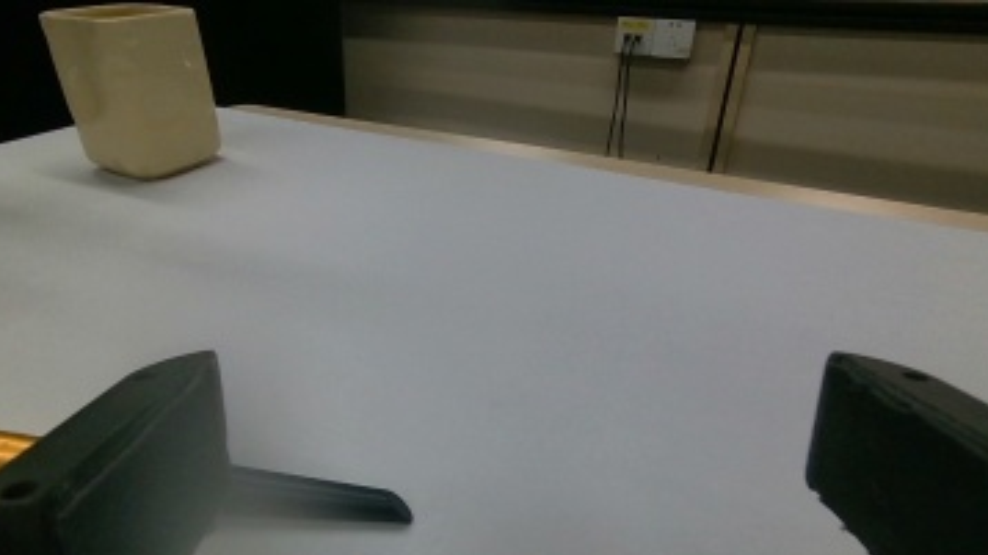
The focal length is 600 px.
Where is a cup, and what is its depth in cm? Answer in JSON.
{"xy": [125, 48], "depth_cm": 39.1}
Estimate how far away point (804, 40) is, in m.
1.274
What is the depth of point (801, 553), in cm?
17.1
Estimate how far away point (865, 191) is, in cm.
136.9
